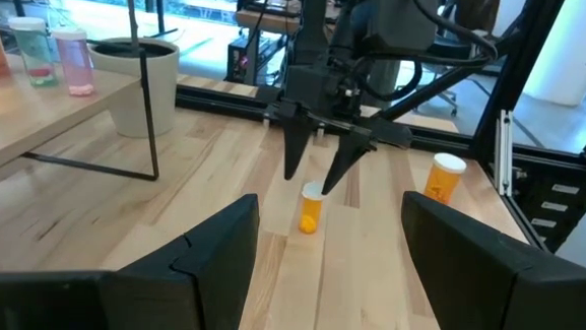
Along the gripper's pointing direction, the small bottle near (69, 37) lies ahead of the fingertips by 21.7 centimetres.
The white cap near (449, 162) lies roughly 41.8 centimetres from the fingertips.
The lateral shift required before the jaws line up with the small bottle near (69, 37) is 22.1 centimetres left.
The gripper-frame vertical offset from the gripper line to the small bottle near (69, 37) comes out to 5.1 centimetres up.
